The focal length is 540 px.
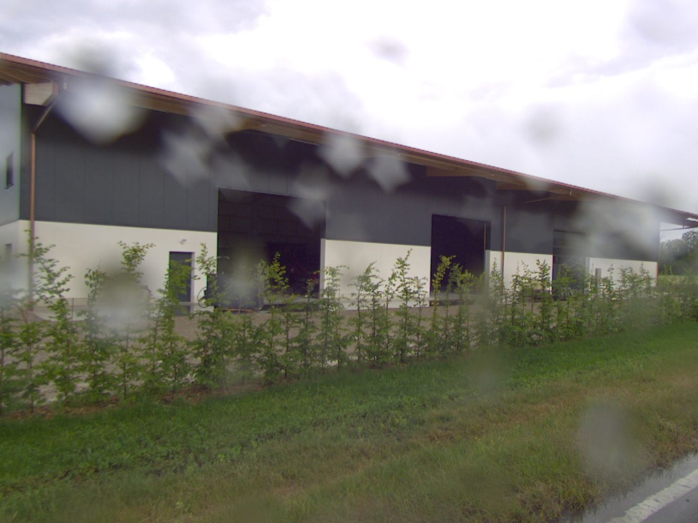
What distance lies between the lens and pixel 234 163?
82.3ft

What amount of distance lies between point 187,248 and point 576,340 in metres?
16.9

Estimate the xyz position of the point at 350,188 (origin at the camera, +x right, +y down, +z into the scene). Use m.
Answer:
(0.09, -3.75, 29.30)

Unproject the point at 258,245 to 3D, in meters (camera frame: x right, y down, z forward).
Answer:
(-8.31, -1.43, 50.43)

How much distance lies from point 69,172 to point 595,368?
1939cm

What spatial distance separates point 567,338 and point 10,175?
22.3 m

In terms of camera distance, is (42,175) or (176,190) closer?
(42,175)

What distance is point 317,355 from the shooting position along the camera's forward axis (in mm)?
8414

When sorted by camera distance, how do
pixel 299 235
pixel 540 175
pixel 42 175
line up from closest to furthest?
1. pixel 42 175
2. pixel 540 175
3. pixel 299 235

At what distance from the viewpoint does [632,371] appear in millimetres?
9044

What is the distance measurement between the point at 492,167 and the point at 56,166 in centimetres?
2018

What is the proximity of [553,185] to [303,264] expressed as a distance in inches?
818

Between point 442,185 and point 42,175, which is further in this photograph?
point 442,185

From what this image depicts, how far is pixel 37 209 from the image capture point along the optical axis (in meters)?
20.4

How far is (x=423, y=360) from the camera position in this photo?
30.7ft

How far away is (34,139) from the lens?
20160mm

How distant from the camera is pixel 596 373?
30.0 feet

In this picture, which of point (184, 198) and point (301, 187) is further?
point (301, 187)

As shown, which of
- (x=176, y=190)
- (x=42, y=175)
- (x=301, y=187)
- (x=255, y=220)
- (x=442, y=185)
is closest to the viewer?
(x=42, y=175)

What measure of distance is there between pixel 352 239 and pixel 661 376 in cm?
2167

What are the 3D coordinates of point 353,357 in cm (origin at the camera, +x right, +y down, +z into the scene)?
(8, 152, 891)

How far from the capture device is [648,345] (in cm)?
1271

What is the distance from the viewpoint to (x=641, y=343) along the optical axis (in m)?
12.8
